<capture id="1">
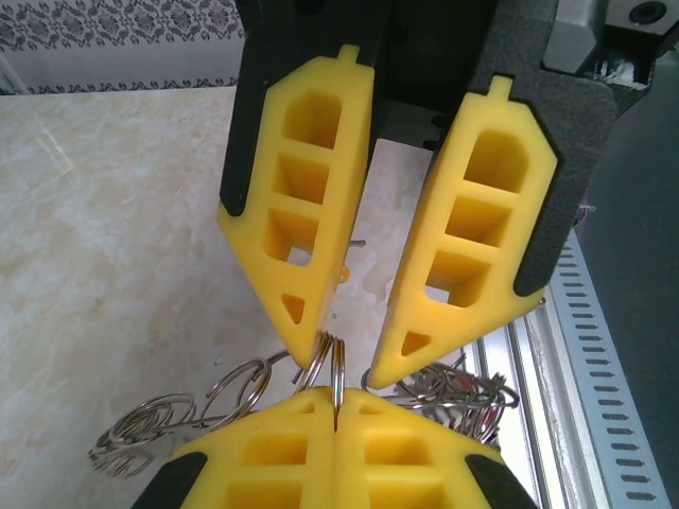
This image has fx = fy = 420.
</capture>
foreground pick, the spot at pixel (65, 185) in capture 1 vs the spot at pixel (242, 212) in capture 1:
the spot at pixel (242, 212) in capture 1
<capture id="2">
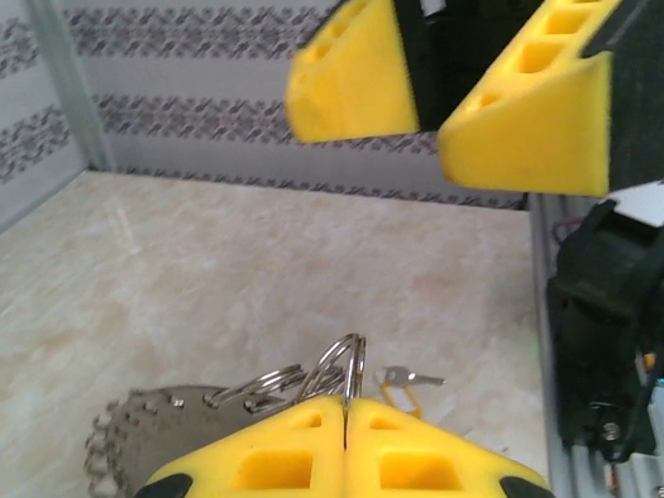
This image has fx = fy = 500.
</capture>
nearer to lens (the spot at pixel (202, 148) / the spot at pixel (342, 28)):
the spot at pixel (342, 28)
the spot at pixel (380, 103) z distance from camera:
18.8 cm
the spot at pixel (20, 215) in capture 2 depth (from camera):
74.3 cm
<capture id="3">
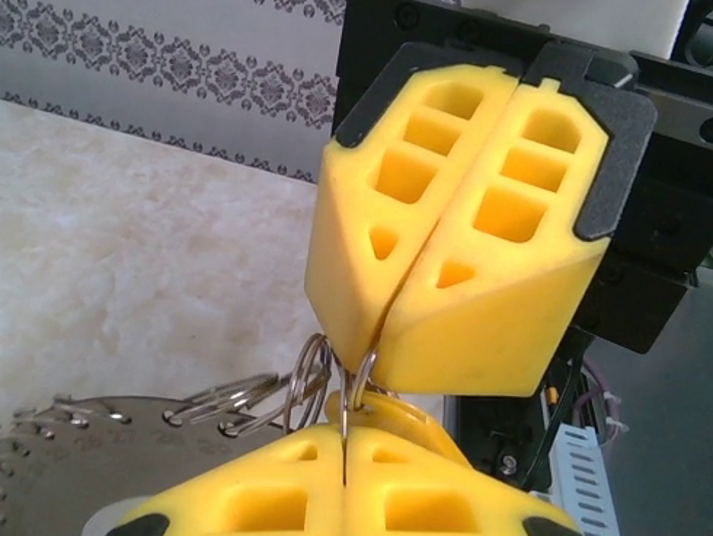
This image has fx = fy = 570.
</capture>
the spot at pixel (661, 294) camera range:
14.1 cm
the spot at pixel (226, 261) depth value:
54.5 cm
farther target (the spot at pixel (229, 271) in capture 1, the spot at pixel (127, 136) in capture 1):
the spot at pixel (127, 136) in capture 1
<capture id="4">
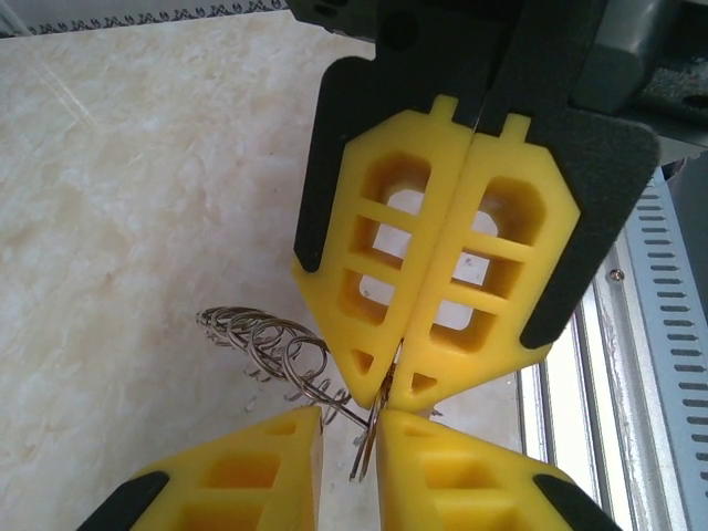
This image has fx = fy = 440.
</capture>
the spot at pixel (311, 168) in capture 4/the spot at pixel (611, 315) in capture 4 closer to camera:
the spot at pixel (311, 168) in capture 4
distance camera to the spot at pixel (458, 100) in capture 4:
6.6 cm
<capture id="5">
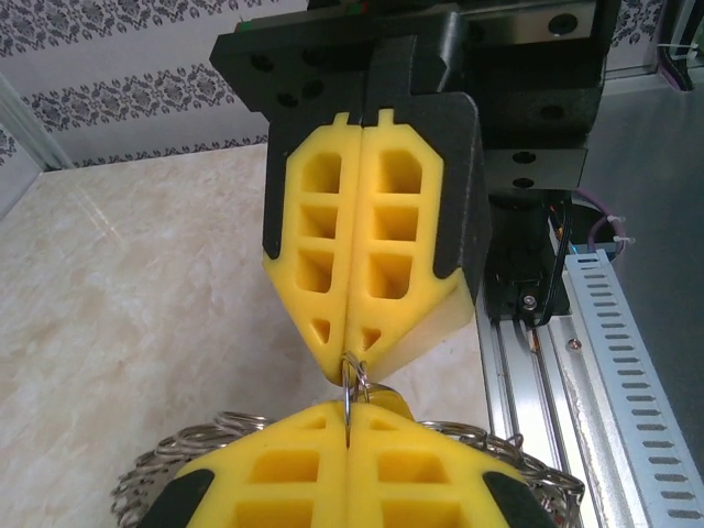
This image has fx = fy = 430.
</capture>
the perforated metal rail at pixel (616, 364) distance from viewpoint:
34.4 cm
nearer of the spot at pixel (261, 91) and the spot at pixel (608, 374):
the spot at pixel (261, 91)
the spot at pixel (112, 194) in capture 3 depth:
58.7 cm
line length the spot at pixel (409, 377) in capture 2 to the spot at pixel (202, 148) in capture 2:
55.2 cm
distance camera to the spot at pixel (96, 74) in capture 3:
72.6 cm
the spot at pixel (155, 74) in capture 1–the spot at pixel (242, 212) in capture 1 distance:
75.3 cm
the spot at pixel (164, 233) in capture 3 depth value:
55.7 cm
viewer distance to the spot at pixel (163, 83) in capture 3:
71.9 cm
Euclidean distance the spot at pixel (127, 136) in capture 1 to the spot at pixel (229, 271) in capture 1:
30.4 cm
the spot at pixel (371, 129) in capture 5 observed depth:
10.1 cm
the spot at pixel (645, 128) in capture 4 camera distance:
6.1 cm
